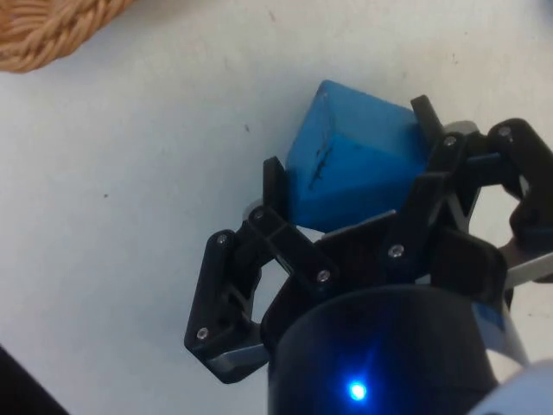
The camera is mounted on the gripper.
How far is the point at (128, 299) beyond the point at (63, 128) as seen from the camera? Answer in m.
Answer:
Just about 0.098 m.
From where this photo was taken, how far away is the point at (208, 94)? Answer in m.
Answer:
0.313 m from the camera.
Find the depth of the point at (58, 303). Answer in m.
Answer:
It's roughly 0.436 m from the lens.
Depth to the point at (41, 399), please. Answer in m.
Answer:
It's 0.526 m away.
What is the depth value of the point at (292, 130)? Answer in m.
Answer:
Roughly 0.327 m.
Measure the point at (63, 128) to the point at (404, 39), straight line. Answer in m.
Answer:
I'd say 0.212 m.
